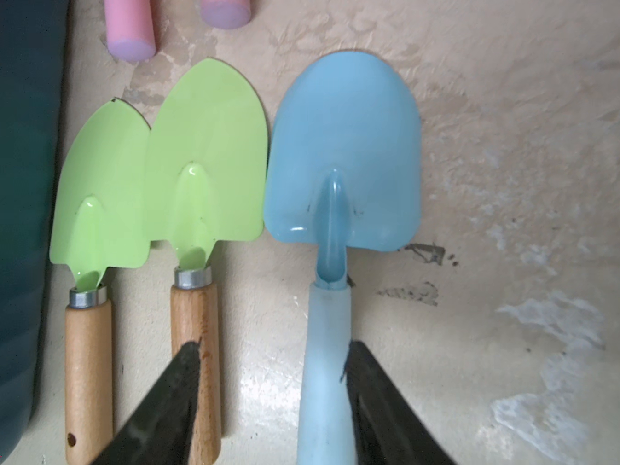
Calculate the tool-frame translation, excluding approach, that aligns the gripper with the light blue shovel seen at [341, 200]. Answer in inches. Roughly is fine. 1 to the right; 1 up
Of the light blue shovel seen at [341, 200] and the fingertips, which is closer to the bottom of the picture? the fingertips
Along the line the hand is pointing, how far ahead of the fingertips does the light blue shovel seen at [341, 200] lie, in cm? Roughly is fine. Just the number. 5
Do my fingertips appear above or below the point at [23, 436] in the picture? above
